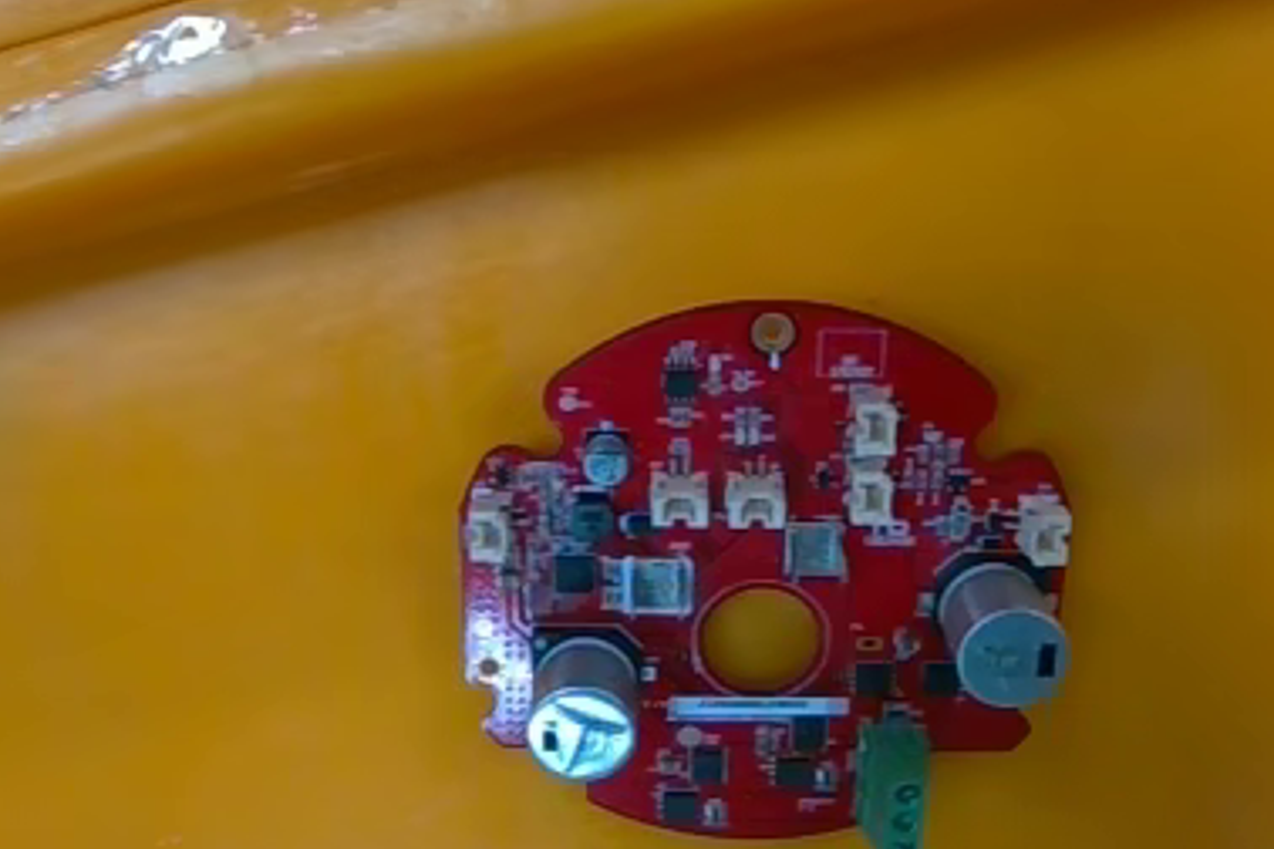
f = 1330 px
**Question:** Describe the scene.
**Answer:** A red, roughly round circuit board with notched edges lies on a glossy yellow-orange surface. It carries white connectors, small black chips, silver cylindrical parts and a green block at its lower edge. A raised ridge or wall of the same yellow-orange colour runs across the top, with a bright reflection at the upper left.

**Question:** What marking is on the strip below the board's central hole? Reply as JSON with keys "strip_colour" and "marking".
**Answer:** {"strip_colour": "white", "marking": "a line of small dark print, too blurry to read"}

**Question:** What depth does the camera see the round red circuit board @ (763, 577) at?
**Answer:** It's 19.9 centimeters away.

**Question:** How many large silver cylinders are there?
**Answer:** Two large cylinders.

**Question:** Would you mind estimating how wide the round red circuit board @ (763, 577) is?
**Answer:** 8.6 centimeters or so.

